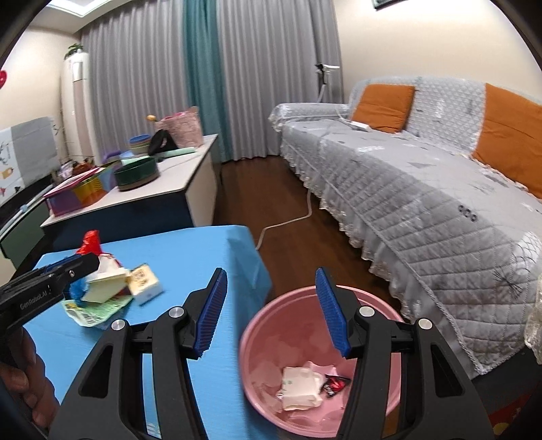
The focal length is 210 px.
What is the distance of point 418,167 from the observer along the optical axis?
0.428 m

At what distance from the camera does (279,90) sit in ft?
6.228

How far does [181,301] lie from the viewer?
0.919 feet

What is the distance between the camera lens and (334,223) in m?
1.002

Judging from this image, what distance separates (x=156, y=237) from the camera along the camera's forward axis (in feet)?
1.416

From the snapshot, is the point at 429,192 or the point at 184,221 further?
the point at 184,221

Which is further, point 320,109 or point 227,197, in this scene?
point 320,109

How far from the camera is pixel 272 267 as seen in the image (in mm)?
788

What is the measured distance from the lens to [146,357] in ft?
0.636

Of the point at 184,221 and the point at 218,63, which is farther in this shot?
the point at 218,63

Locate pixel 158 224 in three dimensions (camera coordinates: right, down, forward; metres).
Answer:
(-0.267, 0.005, 0.446)

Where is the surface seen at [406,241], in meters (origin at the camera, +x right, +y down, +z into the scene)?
(0.342, 0.049, 0.443)

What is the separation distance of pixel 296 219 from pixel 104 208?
2.863ft

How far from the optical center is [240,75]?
1.745 m

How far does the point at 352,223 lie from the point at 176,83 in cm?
212.0

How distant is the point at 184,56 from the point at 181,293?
229.5cm

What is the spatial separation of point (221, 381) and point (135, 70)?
2.598m
